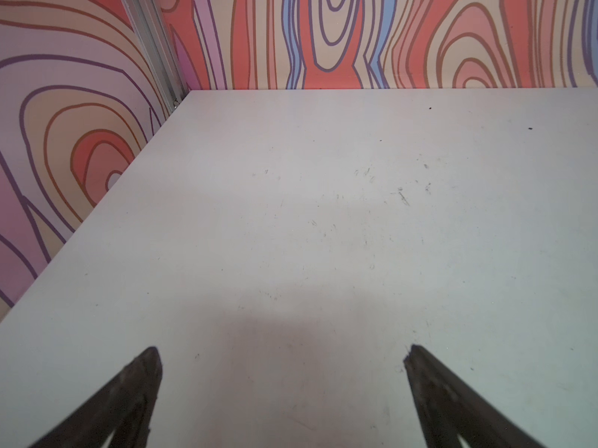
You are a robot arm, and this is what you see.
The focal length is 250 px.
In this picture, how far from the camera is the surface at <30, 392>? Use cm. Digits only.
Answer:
15.0
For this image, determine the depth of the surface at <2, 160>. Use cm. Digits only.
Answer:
21.6
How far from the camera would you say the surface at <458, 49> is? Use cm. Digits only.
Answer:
36.1
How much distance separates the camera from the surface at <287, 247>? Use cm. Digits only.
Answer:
21.1
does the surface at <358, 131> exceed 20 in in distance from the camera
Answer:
no
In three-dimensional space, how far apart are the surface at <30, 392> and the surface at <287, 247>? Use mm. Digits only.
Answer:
190
